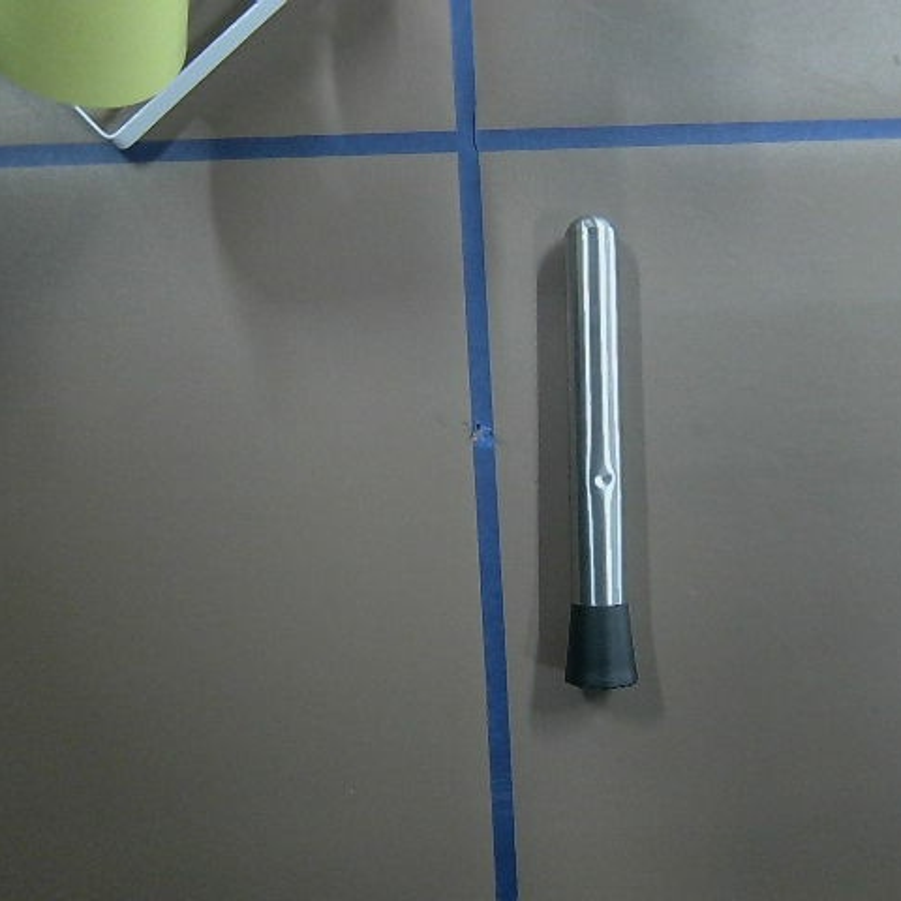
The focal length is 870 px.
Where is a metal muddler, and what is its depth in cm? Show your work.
Position in the image: (601, 661)
Edge pixels: (600, 218), (600, 687)
Span in the image = 687 − 218 = 469 px
Actual span ≈ 20.5 cm
Depth = focal length × actual span ÷ span in the image = 870 × 20.5 ÷ 469 = 38.0 cm
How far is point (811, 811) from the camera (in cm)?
40.5
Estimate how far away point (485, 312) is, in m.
0.40
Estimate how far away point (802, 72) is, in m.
0.41
